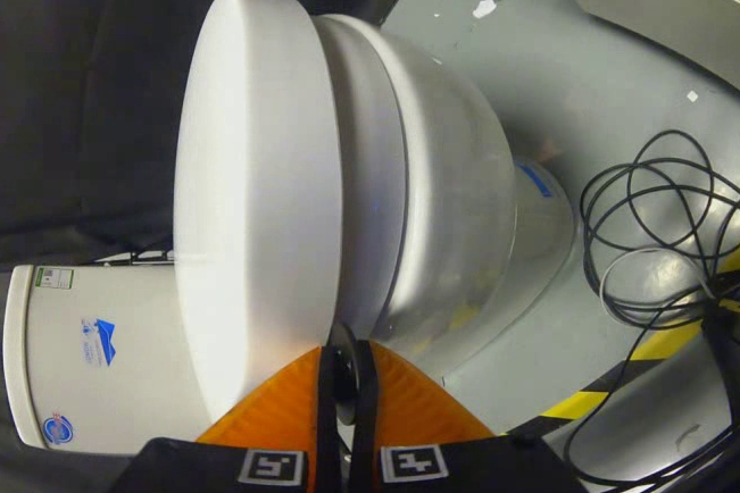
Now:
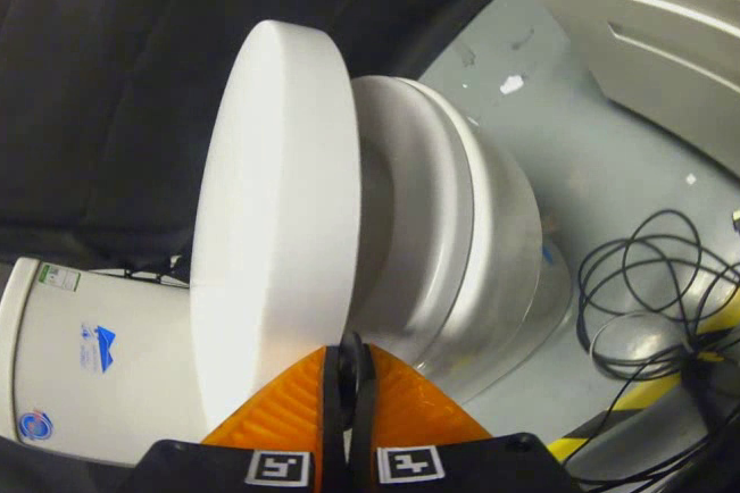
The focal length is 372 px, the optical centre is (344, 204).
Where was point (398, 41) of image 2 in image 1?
out of view
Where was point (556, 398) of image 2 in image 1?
[570, 345]
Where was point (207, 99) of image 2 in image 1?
[173, 71]
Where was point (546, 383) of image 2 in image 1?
[558, 328]
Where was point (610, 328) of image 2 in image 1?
[621, 266]
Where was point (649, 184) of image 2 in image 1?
[647, 103]
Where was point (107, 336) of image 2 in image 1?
[107, 328]
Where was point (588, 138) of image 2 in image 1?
[573, 58]
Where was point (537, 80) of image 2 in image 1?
[510, 1]
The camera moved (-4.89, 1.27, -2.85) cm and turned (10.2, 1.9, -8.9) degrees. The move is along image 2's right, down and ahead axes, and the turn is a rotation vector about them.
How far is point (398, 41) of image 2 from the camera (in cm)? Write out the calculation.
Same point in image 1: out of view, so can't triangulate
Estimated depth ≈ 91.8 cm
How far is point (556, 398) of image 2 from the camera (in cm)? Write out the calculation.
Same point in image 1: (570, 345)
Lens distortion: too large to triangulate
Estimated depth ≈ 40.7 cm
